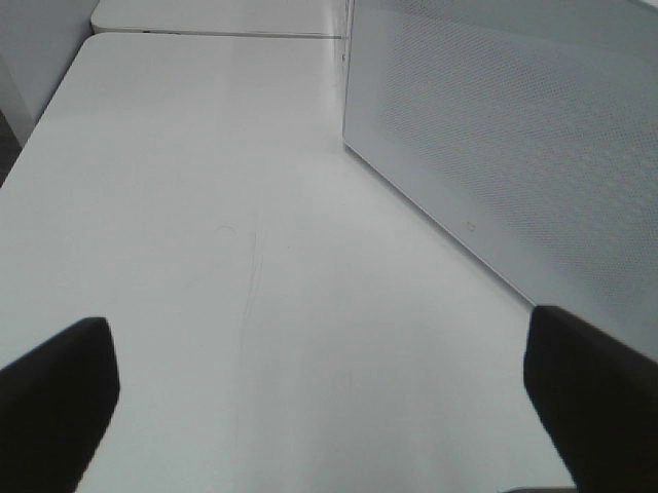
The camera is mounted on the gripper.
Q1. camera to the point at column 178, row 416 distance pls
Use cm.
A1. 35.9 centimeters

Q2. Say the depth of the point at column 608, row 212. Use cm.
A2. 32.0 centimeters

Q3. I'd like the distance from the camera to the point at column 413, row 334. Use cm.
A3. 40.5 centimeters

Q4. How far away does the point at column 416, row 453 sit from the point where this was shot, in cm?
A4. 34.6 centimeters

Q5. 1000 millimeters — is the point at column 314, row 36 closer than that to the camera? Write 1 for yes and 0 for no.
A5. 1

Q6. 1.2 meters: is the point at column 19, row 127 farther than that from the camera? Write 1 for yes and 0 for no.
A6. 0

